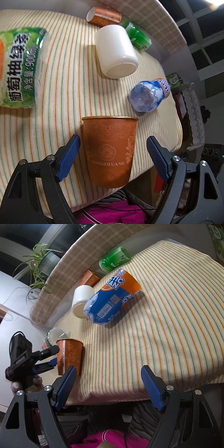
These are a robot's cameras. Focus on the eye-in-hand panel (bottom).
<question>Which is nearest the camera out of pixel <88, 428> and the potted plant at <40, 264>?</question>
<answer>pixel <88, 428></answer>
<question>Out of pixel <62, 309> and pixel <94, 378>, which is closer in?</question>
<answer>pixel <94, 378></answer>
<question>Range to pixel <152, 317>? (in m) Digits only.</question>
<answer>0.169</answer>
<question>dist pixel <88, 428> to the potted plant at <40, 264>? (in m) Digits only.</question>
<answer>0.853</answer>
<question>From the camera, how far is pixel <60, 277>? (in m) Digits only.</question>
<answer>0.398</answer>
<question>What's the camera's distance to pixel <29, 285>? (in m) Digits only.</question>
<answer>0.659</answer>
